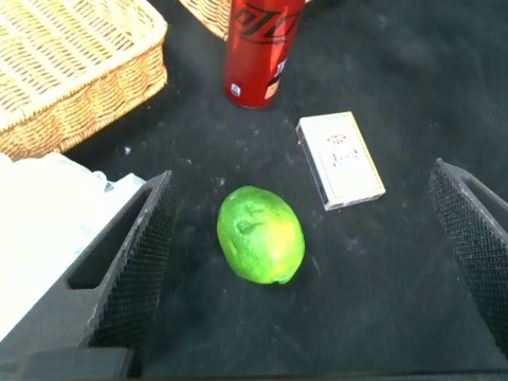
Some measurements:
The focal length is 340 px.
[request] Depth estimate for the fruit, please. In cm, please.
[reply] 24.8
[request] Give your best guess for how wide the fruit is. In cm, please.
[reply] 6.0
